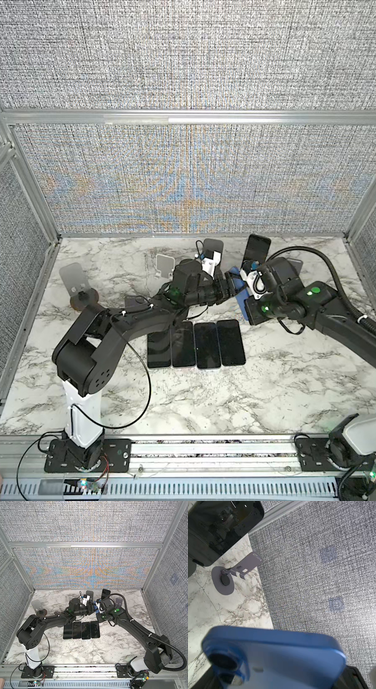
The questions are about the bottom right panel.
Query: Which side would I find the purple stand @ (224, 580) on relative to my fingers, left or right?
(a) left
(b) right
Result: a
